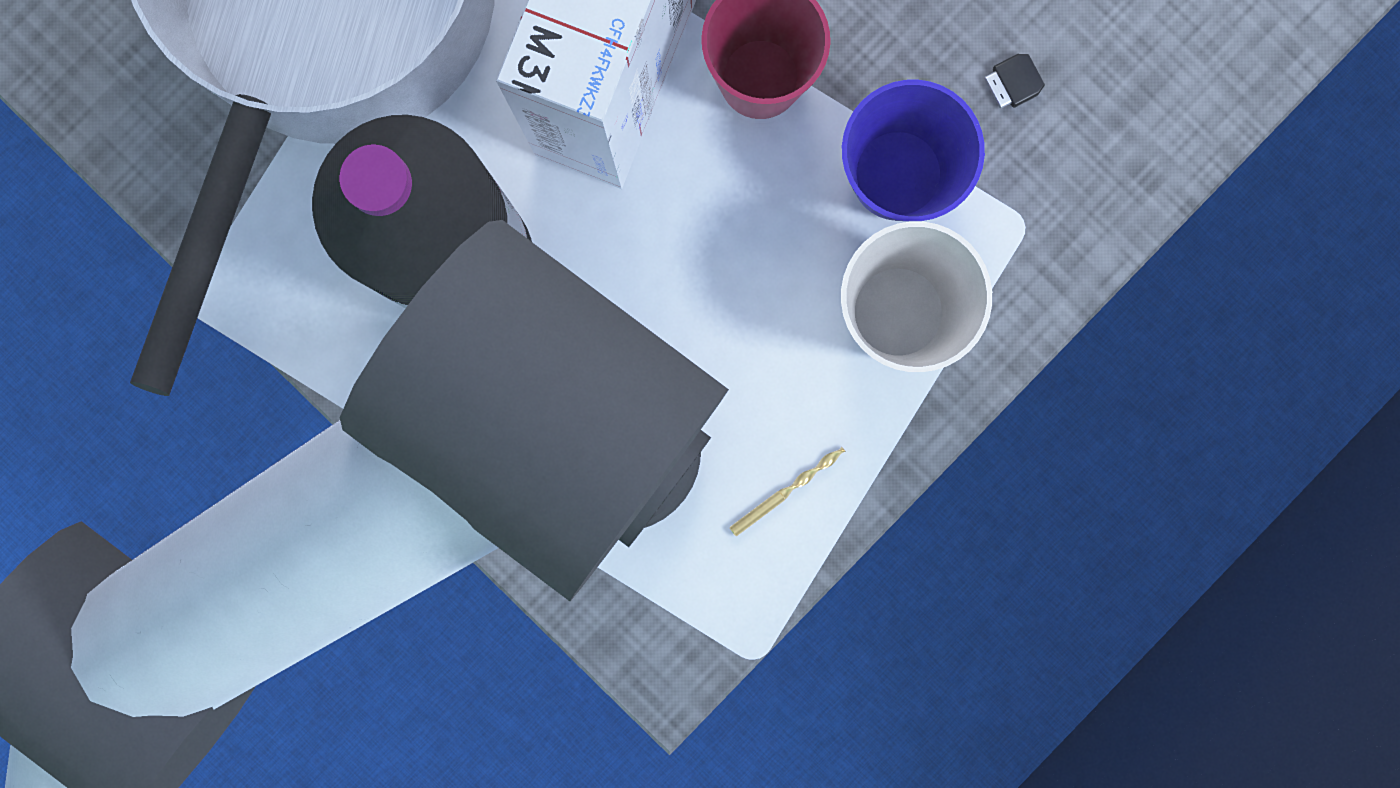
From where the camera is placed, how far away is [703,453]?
1.14m

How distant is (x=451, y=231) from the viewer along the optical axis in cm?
88.7

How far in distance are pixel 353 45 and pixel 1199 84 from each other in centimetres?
52.3

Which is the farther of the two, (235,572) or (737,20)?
(737,20)

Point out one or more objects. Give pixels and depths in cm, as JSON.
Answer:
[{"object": "plug", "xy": [1014, 81], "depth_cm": 113.7}]

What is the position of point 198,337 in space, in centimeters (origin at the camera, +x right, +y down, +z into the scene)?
(-49.4, -5.6, 182.8)

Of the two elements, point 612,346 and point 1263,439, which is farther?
point 1263,439

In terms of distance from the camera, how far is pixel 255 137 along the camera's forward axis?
1032mm

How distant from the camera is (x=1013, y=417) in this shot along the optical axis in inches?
71.78

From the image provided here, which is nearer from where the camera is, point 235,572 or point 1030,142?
point 235,572

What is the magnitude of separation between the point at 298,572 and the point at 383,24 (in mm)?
665

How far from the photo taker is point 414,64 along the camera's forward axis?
3.383ft

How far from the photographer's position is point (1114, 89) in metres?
1.15

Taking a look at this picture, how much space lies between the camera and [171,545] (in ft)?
1.93

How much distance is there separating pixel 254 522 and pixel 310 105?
2.082 feet

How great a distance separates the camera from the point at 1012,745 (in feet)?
5.94

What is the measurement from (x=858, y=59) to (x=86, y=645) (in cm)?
68.2

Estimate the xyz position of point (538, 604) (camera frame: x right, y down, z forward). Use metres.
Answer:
(-0.099, 0.129, 1.133)
